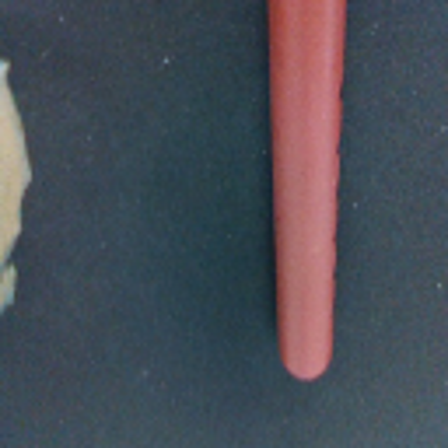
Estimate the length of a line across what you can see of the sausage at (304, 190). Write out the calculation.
True size ≈ 1.8 cm
Endpoints: (274, 190), (337, 190)
Size in the image = 337 − 274 = 63 px
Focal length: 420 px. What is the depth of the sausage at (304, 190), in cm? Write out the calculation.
Distance from the camera = focal length × true size / size in the image = 420 × 1.8 / 63 = 12.0 cm
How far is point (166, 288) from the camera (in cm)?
15.0
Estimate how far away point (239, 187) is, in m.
0.135
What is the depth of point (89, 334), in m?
0.158
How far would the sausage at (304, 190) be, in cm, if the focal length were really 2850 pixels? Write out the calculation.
Distance from the camera = focal length × true size / size in the image = 2850 × 1.8 / 63 = 81.4 cm
